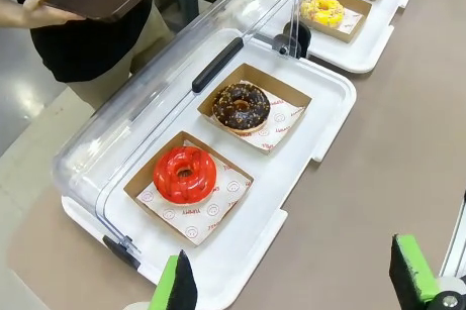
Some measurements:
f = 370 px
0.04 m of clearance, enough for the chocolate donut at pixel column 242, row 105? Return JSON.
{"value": false}
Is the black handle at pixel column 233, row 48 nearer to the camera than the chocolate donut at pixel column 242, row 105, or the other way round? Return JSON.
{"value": "black handle"}
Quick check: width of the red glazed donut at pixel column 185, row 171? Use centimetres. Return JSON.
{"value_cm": 8.9}
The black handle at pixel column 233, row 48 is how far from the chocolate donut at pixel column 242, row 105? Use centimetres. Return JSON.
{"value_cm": 17.5}
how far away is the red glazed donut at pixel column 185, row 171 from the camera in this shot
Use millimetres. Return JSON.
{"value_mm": 519}
